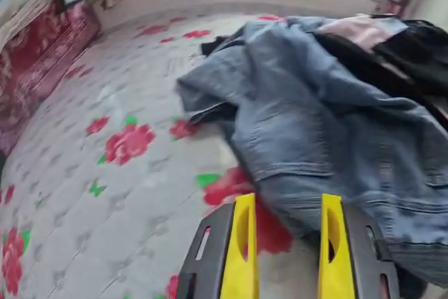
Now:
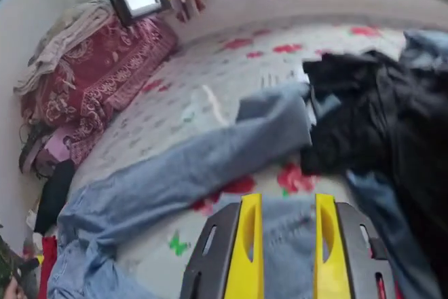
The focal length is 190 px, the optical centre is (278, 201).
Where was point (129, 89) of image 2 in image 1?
[53, 76]
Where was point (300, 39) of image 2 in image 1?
[210, 25]
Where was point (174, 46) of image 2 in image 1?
[97, 33]
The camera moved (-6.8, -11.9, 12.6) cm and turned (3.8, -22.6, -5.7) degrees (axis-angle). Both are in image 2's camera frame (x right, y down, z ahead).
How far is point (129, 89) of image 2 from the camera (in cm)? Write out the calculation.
Same point in image 1: (53, 76)
Lens distortion: too large to triangulate
Depth: about 75.2 cm
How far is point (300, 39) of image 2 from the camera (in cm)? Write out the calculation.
Same point in image 1: (210, 25)
Lens distortion: too large to triangulate
Depth: about 75.3 cm
